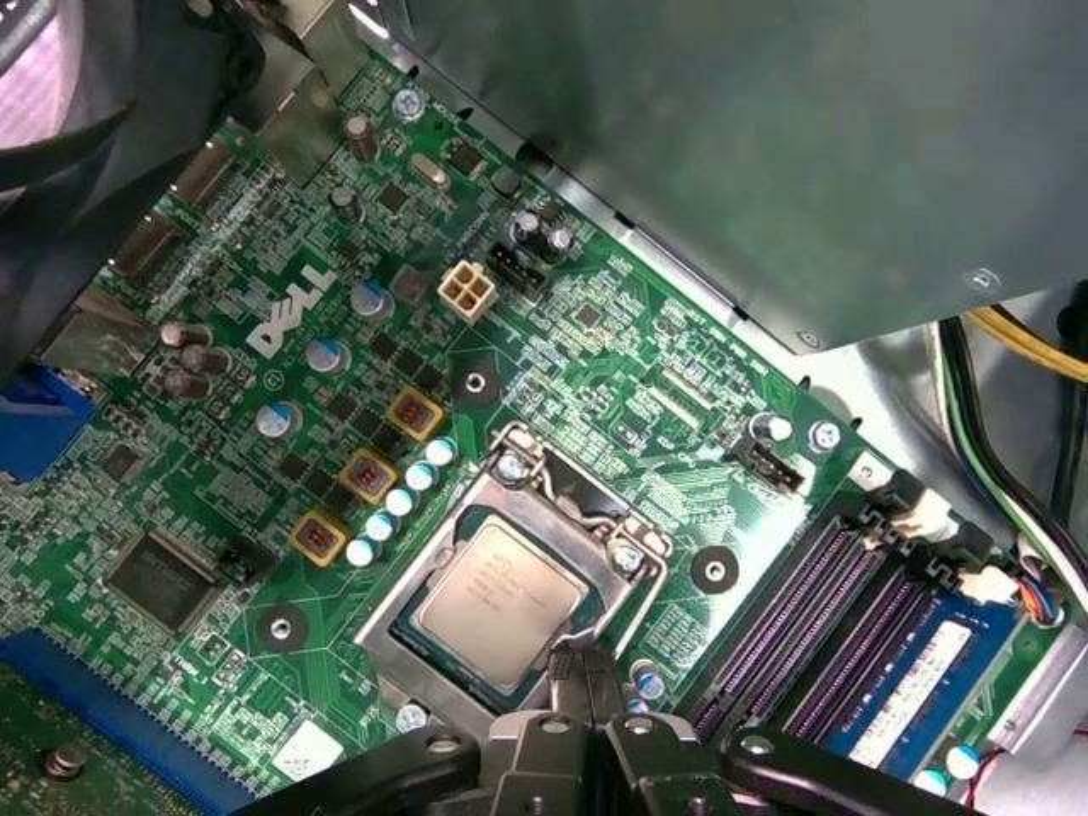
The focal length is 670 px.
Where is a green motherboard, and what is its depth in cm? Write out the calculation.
Location: (590, 352)
Opposite edges: (193, 745), (600, 230)
Size in the image = sqrt((600 - 193)**2 + (745 - 230)**2) = 656 px
Physical size ~ 15.9 cm
Depth = focal length * physical size / size in the image = 670 * 15.9 / 656 = 16.2 cm
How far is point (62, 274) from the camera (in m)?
0.109
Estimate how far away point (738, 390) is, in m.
0.169
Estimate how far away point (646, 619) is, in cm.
16.6
